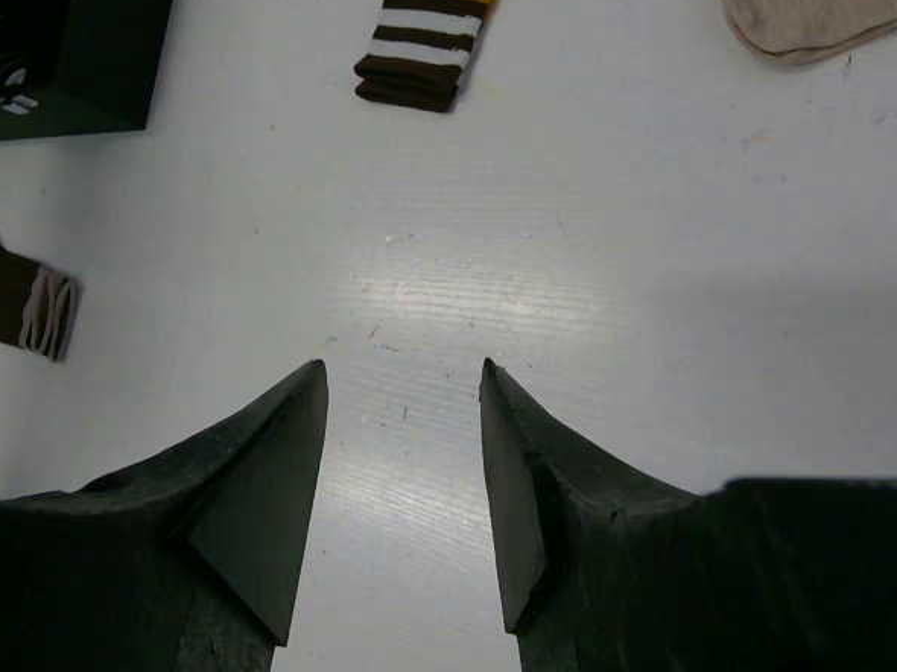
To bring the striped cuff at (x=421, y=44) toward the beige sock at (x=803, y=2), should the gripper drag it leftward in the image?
No
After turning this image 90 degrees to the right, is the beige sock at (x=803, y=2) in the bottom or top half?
Bottom
